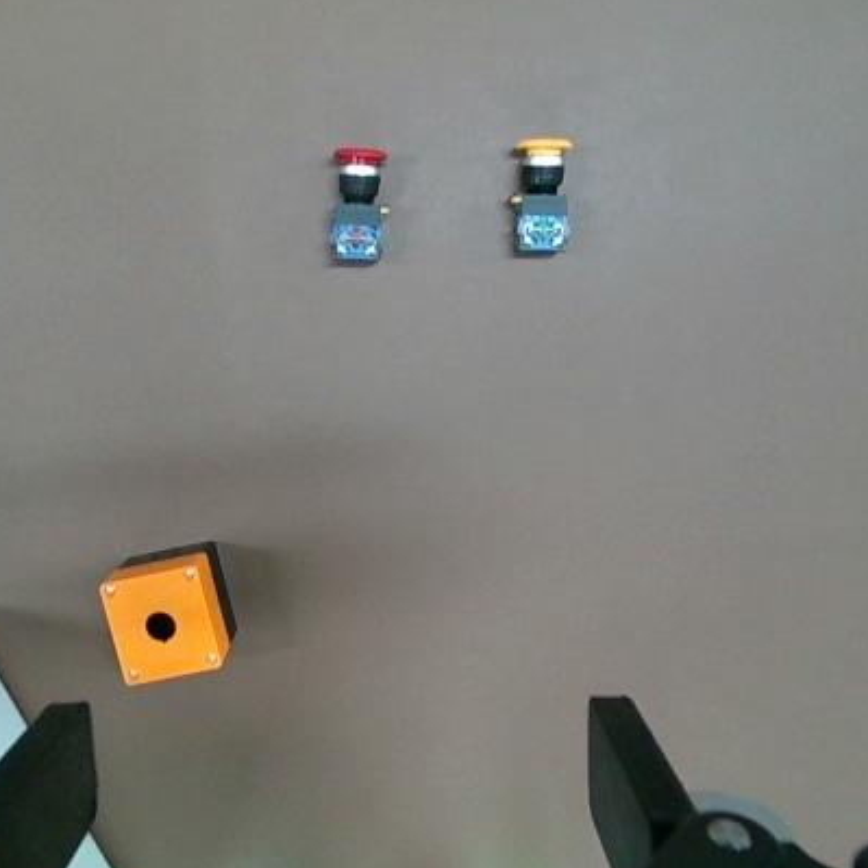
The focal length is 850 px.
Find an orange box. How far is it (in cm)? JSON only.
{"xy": [166, 601], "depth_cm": 59.2}
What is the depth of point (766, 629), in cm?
65.8
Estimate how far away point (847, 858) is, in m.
0.687
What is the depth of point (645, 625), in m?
0.658
